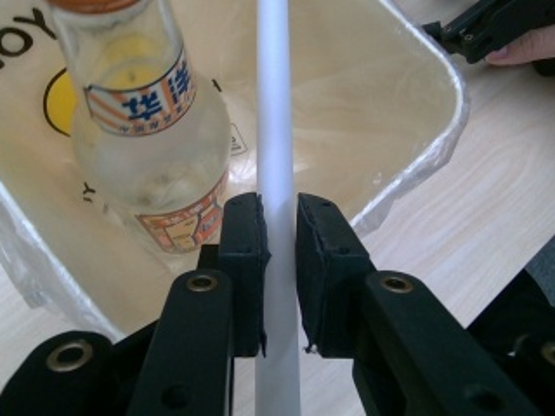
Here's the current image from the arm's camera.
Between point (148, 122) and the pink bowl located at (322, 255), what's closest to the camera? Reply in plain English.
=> This photo doesn't show any pink bowl.
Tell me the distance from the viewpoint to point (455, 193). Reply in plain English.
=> 11.8 in.
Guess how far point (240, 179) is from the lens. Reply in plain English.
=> Point (240, 179) sits about 10.7 in away.
